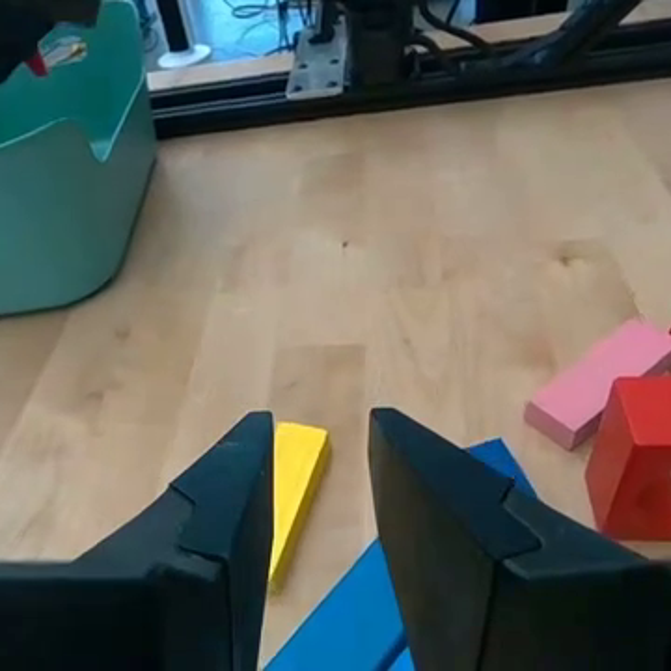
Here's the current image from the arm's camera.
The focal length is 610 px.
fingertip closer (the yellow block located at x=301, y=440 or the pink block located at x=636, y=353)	the yellow block
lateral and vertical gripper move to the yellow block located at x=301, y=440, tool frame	right 5 mm and down 78 mm
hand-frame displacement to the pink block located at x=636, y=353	right 157 mm, down 42 mm and forward 157 mm
